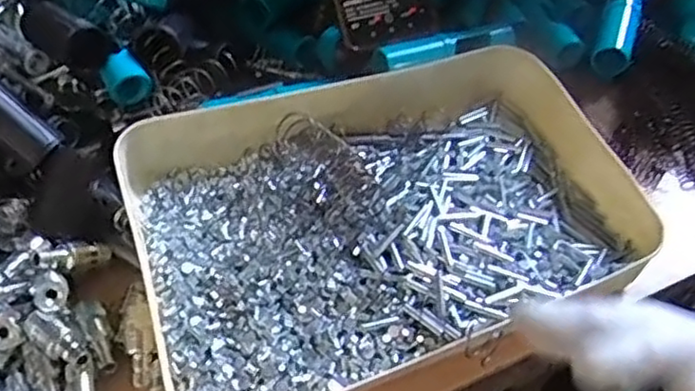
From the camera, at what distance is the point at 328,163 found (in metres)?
0.470

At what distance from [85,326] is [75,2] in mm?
224

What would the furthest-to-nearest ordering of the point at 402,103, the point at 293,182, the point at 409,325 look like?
the point at 402,103 > the point at 293,182 > the point at 409,325

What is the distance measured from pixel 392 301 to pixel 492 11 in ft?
0.989

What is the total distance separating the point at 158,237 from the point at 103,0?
0.177m

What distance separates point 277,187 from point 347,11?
0.472 feet

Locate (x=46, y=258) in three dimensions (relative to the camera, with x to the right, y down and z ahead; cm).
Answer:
(-19.9, 4.2, 43.9)

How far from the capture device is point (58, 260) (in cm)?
44.5

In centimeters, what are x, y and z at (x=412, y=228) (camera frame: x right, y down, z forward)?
(4.1, 2.1, 41.7)

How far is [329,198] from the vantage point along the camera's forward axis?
1.482 feet

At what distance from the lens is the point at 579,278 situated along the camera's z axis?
1.339ft

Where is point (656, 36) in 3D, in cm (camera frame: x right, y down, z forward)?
(26.0, -13.3, 55.5)

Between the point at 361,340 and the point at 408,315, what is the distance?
32 mm

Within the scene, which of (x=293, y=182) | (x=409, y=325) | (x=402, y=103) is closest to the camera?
(x=409, y=325)

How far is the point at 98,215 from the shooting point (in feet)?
1.540

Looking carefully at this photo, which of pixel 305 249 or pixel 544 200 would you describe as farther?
pixel 544 200

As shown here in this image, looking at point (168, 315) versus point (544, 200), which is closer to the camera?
point (168, 315)

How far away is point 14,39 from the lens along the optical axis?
19.11 inches

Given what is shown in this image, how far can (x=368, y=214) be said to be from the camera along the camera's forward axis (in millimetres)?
433

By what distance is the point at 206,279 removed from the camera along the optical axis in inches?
16.15

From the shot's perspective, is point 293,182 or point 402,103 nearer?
point 293,182

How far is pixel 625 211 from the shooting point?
44.5 cm

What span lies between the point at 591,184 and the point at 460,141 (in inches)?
4.08
